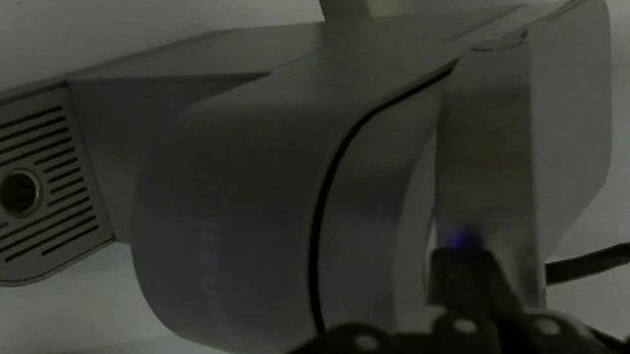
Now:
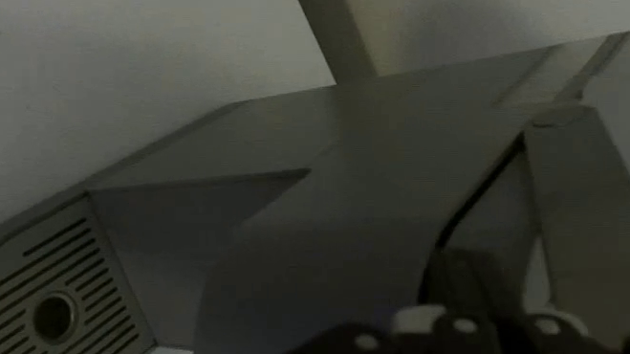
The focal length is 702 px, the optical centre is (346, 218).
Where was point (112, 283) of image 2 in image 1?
[79, 173]
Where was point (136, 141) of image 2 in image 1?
[117, 46]
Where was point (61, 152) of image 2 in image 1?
[44, 45]
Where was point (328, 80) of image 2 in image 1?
[318, 17]
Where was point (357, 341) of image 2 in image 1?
on the gripper
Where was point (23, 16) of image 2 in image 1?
out of view
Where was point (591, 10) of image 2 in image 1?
out of view
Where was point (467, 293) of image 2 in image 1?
on the gripper
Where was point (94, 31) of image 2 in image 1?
out of view
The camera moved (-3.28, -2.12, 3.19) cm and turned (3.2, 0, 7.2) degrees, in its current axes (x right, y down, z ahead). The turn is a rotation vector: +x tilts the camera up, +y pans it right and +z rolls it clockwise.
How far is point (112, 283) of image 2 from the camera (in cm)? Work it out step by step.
In image 1: (79, 173)
Lens distortion: small
Corrected for the turn = (79, 173) rotated by (-3.2, 0, -7.2) degrees = (78, 246)
Disparity in y = 246 − 283 = -37 px
Pixels from centre = 246 − 218 = 28 px
Depth = (focal length × move down − pixels from centre × move ahead) / disparity = (702 × (-2.12) − 28 × 3.19) / (-37) = (-1488.24 − 89.32) / (-37) = -1577.56 / (-37) = 42.6 cm
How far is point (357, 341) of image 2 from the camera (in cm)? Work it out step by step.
In image 1: it moves with the camera, so can't triangulate
Depth by eye ≈ 12.0 cm
